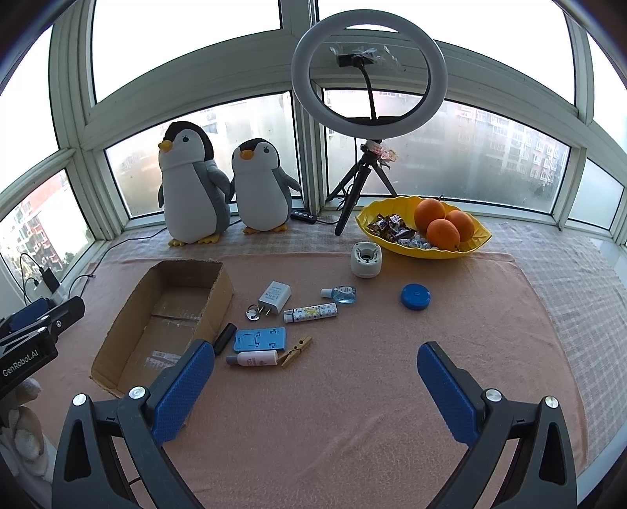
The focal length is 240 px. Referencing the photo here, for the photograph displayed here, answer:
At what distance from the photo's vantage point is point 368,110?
45.3cm

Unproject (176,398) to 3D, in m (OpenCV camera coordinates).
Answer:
(-0.051, 0.047, 0.070)

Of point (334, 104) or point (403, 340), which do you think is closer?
point (403, 340)

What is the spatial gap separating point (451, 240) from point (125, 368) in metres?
0.64

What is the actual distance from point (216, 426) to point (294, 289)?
255mm

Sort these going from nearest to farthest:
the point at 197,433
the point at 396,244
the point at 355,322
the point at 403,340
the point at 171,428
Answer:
1. the point at 171,428
2. the point at 197,433
3. the point at 403,340
4. the point at 355,322
5. the point at 396,244

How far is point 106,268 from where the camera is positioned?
51.2cm

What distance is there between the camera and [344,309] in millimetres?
378

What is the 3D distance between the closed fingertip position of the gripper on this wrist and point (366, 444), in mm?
197

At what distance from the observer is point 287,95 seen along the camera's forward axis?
1.443 ft

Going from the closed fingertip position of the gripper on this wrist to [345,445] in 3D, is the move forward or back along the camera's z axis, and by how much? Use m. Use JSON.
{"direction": "forward", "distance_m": 0.097}

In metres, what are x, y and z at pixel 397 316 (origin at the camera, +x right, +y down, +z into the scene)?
(0.129, 0.068, 0.358)

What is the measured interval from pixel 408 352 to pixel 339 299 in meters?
0.14

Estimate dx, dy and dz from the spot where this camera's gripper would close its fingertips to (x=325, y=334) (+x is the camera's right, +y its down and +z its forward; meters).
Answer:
(0.014, 0.053, 0.216)

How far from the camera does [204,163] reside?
46.9 centimetres

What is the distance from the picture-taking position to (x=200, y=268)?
1.302 ft

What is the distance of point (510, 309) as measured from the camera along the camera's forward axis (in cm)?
33.4

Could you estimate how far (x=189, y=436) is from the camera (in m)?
0.23

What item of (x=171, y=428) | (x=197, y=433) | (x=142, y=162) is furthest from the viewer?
(x=142, y=162)

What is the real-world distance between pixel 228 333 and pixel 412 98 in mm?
616

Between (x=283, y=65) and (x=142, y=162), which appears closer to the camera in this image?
(x=283, y=65)

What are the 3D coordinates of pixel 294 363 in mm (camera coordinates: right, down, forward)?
(-28, 123, 313)

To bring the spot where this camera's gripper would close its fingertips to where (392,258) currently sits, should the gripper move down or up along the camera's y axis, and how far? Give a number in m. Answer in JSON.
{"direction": "up", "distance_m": 0.064}

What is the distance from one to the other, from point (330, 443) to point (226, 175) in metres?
0.55

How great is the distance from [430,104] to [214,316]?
49.7 centimetres

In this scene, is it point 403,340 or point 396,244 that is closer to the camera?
point 403,340

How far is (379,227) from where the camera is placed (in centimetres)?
47.9
